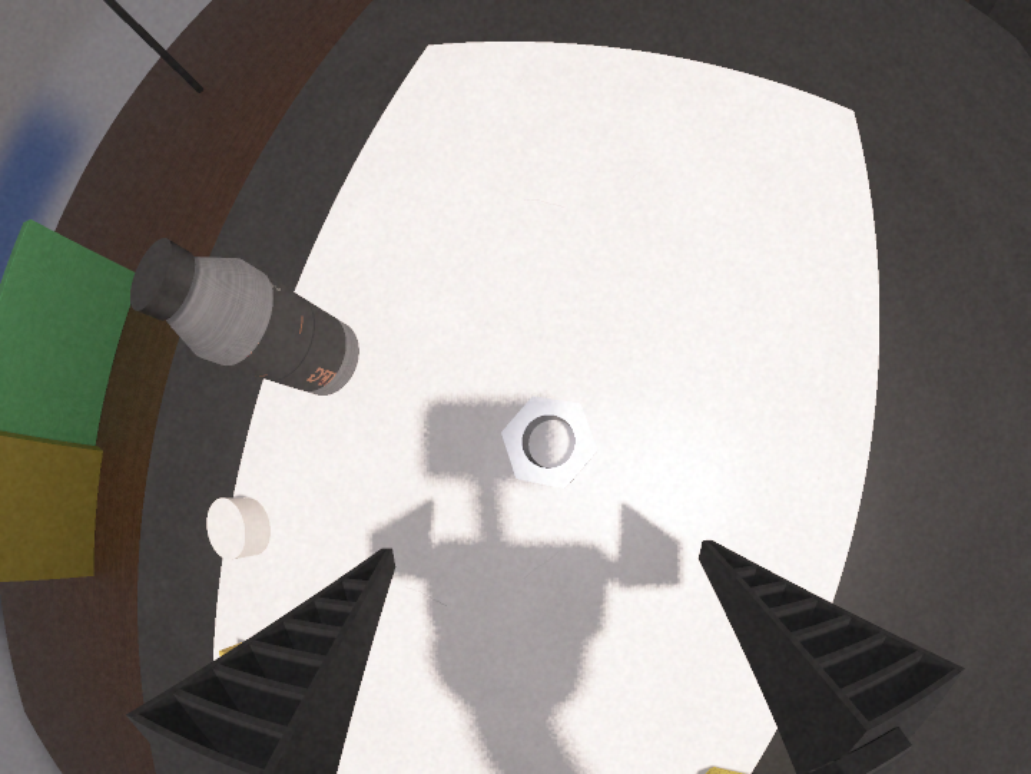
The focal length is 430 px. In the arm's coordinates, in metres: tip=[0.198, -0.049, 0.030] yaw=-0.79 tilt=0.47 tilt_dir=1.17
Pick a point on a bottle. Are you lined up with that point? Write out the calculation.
Bottle: at (244, 318)
Where the gripper would land: (571, 519)
Error right in the picture ≈ -0.123 m
Error up in the picture ≈ 0.080 m
Picture right, in the arm's axes = (cos(yaw), sin(yaw)) = (cos(-0.79), sin(-0.79)) = (0.704, -0.710)
Picture up, in the arm's axes = (-sin(yaw), cos(yaw)) = (0.710, 0.704)
Move = error right * picture right + error up * picture up = -0.123 * (0.704, -0.710) + 0.080 * (0.710, 0.704) = (-0.030, 0.144) m
New position = tip + move = (0.198, -0.049) + (-0.030, 0.144) = (0.168, 0.095) m
Distance to move = sqrt((-0.030)^2 + 0.144^2) = 0.147 m
Lined up (within 0.02 m)? 0.147 >= 0.02, so no
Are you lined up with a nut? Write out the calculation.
Nut: at (521, 439)
Where the gripper would land: (571, 519)
Error right in the picture ≈ -0.021 m
Error up in the picture ≈ 0.038 m
Picture right, in the arm's axes = (cos(yaw), sin(yaw)) = (cos(-0.79), sin(-0.79)) = (0.704, -0.710)
Picture up, in the arm's axes = (-sin(yaw), cos(yaw)) = (0.710, 0.704)
Move = error right * picture right + error up * picture up = -0.021 * (0.704, -0.710) + 0.038 * (0.710, 0.704) = (0.012, 0.042) m
New position = tip + move = (0.198, -0.049) + (0.012, 0.042) = (0.210, -0.007) m
Distance to move = sqrt(0.012^2 + 0.042^2) = 0.044 m
Lined up (within 0.02 m)? 0.044 >= 0.02, so no
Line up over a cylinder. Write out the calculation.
Cylinder: at (238, 528)
Where the gripper would land: (571, 519)
Error right in the picture ≈ -0.192 m
Error up in the picture ≈ -0.018 m
Picture right, in the arm's axes = (cos(yaw), sin(yaw)) = (cos(-0.79), sin(-0.79)) = (0.704, -0.710)
Picture up, in the arm's axes = (-sin(yaw), cos(yaw)) = (0.710, 0.704)
Move = error right * picture right + error up * picture up = -0.192 * (0.704, -0.710) + (-0.018) * (0.710, 0.704) = (-0.148, 0.124) m
New position = tip + move = (0.198, -0.049) + (-0.148, 0.124) = (0.050, 0.075) m
Distance to move = sqrt((-0.148)^2 + 0.124^2) = 0.193 m
Lined up before moving (within 0.02 m)? 0.193 >= 0.02, so no
